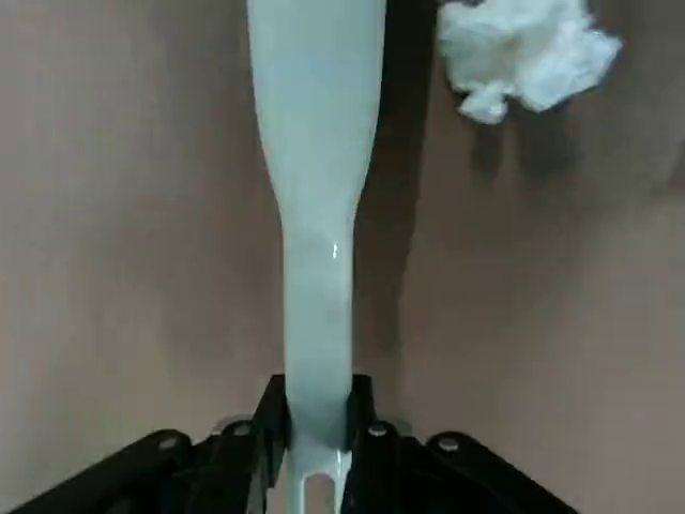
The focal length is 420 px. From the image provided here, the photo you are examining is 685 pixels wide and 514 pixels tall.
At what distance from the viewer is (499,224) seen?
0.573 ft

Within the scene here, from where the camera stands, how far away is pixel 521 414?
0.209 metres

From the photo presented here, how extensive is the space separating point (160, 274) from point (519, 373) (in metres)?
0.177

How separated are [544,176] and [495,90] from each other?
0.040 metres

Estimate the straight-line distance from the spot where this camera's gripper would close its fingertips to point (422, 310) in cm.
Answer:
6.3

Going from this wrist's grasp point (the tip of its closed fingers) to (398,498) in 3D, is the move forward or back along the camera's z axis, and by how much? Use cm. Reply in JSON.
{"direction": "back", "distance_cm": 7.8}

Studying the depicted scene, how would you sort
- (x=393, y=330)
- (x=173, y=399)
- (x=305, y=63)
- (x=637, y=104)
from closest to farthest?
(x=305, y=63) → (x=637, y=104) → (x=393, y=330) → (x=173, y=399)

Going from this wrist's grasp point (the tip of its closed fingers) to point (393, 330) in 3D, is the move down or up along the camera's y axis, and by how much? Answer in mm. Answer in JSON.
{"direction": "up", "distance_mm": 19}

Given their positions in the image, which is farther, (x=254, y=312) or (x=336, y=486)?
(x=254, y=312)

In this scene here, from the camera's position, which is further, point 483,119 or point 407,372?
point 407,372

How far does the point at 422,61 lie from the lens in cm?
15.4

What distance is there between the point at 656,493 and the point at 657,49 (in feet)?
0.727

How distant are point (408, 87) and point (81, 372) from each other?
21.2 centimetres

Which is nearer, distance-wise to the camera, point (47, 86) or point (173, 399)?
point (47, 86)

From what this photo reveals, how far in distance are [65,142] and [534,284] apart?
21.0 centimetres

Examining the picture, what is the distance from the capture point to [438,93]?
0.158m

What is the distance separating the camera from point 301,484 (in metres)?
0.155

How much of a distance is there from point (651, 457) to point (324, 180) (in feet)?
0.737

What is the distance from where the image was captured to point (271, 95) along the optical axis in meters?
0.128

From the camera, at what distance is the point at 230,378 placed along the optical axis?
0.694 feet

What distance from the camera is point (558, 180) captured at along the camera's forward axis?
0.166 m

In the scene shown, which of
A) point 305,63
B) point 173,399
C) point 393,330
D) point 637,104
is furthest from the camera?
point 173,399

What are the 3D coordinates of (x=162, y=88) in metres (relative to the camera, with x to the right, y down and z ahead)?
(-0.072, -0.069, 0.162)

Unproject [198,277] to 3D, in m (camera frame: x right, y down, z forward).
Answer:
(-0.067, 0.007, 0.192)

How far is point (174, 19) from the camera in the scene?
0.502 ft

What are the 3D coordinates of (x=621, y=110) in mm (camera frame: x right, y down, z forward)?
(105, -58, 156)

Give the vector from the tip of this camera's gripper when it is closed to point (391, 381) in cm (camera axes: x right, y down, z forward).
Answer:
(3.1, 0.8, 5.0)
